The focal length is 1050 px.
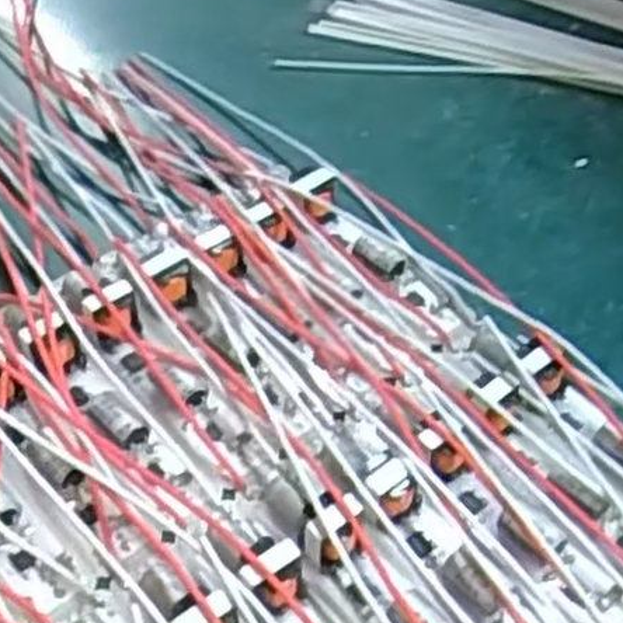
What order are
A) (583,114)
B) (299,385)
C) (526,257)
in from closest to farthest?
(299,385)
(526,257)
(583,114)

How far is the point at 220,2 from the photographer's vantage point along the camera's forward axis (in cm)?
33.2

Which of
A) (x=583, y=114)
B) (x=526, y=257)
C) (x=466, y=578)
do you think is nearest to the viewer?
(x=466, y=578)

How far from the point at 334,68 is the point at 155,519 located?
15.6 centimetres

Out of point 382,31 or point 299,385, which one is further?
point 382,31

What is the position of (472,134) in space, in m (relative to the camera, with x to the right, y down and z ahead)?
(0.044, -0.049, 0.289)

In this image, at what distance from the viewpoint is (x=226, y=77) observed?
0.311m

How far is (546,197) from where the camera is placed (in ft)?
0.891

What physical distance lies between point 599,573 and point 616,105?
0.147m

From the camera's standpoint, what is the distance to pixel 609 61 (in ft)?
0.991

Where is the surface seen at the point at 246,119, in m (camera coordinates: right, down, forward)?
(-0.018, -0.053, 0.296)

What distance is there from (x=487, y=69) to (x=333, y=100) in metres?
0.046

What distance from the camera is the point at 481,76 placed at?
305mm

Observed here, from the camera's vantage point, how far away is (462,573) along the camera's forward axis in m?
0.193

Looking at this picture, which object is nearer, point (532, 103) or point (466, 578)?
point (466, 578)

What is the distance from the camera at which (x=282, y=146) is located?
0.289 metres

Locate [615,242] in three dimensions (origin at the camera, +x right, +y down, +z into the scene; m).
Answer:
(0.076, -0.017, 0.259)

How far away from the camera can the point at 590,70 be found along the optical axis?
0.301 meters

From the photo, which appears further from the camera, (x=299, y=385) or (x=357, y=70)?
(x=357, y=70)

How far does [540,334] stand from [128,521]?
93 mm

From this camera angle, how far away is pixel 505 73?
0.305 metres
